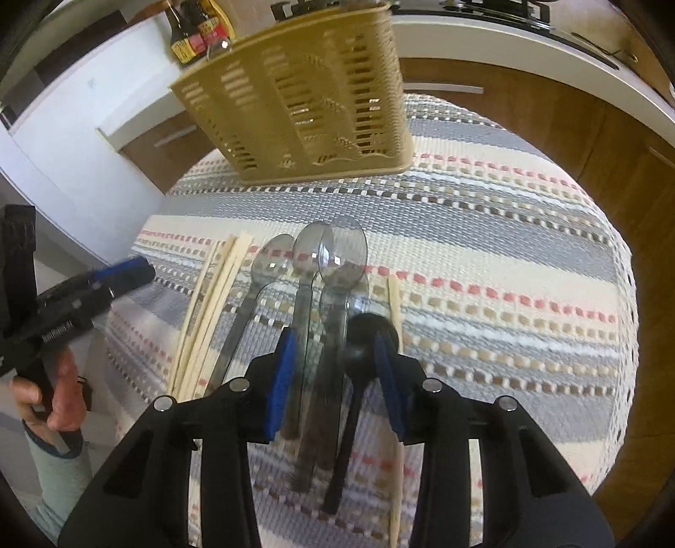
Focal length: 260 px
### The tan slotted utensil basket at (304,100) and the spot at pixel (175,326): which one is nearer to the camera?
The tan slotted utensil basket at (304,100).

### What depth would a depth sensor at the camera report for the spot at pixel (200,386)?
Approximately 182 mm.

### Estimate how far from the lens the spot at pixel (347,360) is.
Approximately 152 mm.

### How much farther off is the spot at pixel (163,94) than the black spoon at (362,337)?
Approximately 160 mm.

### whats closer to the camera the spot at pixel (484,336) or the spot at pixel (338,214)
The spot at pixel (484,336).

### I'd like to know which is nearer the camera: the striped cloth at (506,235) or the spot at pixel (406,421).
The spot at pixel (406,421).

